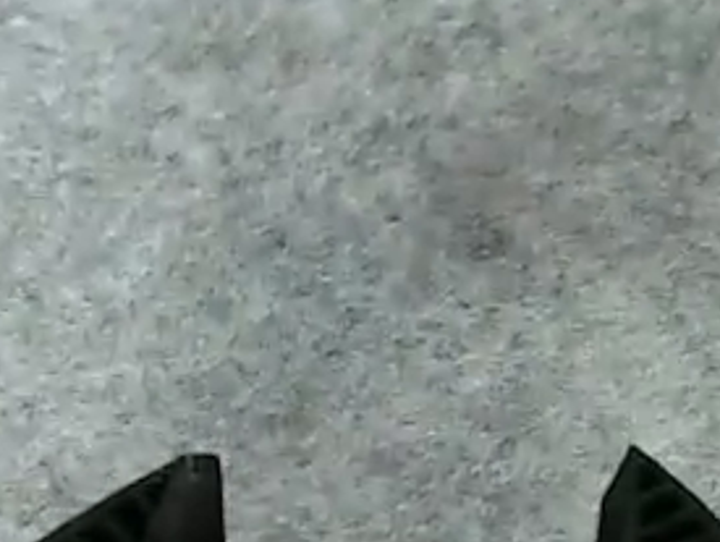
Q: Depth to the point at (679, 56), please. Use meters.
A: 0.141 m.
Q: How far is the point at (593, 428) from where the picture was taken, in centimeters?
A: 17.6 cm.
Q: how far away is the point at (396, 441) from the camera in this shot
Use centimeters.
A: 17.7 cm.
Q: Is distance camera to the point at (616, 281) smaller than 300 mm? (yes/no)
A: Yes.
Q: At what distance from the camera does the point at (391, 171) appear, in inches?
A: 5.9 in.
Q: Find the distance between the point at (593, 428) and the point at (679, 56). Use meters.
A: 0.060 m.
